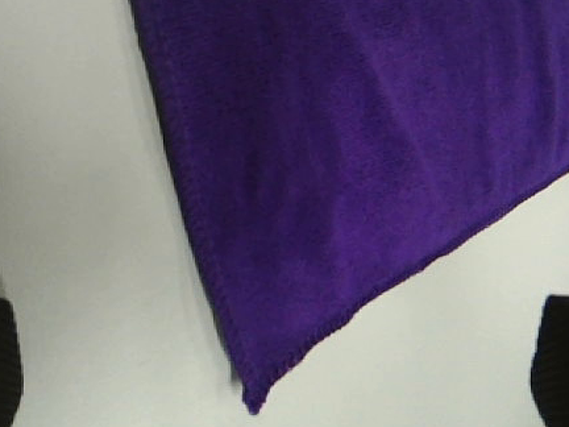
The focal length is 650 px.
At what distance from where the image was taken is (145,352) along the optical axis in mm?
142

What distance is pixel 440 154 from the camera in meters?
0.20

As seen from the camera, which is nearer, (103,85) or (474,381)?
(103,85)

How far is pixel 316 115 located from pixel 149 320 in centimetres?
6.3

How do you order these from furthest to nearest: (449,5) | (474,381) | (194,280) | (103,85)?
(474,381), (449,5), (194,280), (103,85)

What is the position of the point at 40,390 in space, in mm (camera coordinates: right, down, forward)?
(-47, 34, 127)

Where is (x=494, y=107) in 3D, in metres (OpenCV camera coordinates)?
(0.071, -0.036, 0.221)

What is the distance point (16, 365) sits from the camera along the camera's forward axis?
0.12 metres

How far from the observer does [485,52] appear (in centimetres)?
21.0

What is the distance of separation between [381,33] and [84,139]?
90mm

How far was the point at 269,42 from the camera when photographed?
144 millimetres

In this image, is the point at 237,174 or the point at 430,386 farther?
the point at 430,386

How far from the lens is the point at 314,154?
16.2 centimetres

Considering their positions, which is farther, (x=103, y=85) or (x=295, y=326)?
(x=295, y=326)

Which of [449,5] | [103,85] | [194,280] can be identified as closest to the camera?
[103,85]

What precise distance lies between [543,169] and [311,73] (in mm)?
136

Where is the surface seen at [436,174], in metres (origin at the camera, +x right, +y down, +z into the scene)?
(0.048, -0.012, 0.204)

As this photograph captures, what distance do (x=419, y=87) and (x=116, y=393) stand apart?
0.12 meters

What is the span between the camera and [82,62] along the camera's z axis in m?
0.12

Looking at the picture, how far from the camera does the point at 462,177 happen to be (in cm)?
21.6

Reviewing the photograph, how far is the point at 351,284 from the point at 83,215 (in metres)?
0.09

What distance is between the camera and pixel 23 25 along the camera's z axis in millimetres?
109

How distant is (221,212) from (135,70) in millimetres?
38
